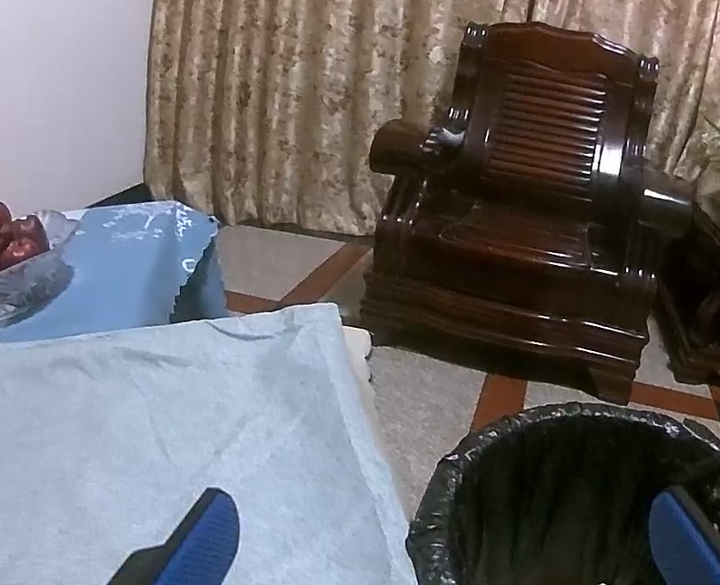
Give me the range from the camera to the trash bin at x=612, y=443. [cm] Roughly is fine. Answer in a sentence.
That's 46 centimeters.

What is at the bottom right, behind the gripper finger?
It is a trash bin lined with a black plastic bag.

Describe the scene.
A room with a glossy dark wooden armchair standing in front of patterned golden-beige curtains. Two surfaces covered in bluish cloth are on the left, one holding red, round items in clear plastic, and a bin with a black liner is at the lower right. Two blue-tipped gripper fingers show at the bottom edge.

Tell me how far into the scene the tabletop at x=96, y=477 sits, measured from the camera. [cm] Roughly is fine. Tell me briefly.
Looks like 40 centimeters.

